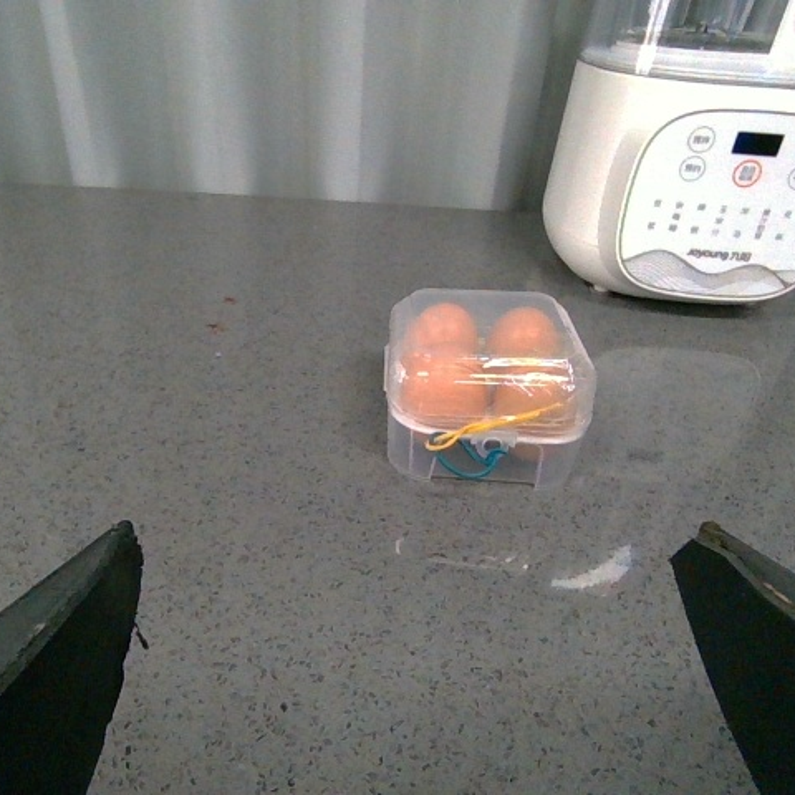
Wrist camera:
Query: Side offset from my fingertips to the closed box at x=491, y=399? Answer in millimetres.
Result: 58 mm right, approximately.
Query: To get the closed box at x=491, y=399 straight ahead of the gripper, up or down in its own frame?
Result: It's down.
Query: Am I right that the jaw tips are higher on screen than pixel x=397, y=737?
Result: Yes.
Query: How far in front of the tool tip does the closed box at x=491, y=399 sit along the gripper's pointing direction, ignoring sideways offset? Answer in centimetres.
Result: That'd be 19.1 cm.
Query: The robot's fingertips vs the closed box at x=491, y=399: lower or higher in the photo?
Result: In the photo, the robot's fingertips appear lower than the closed box at x=491, y=399.
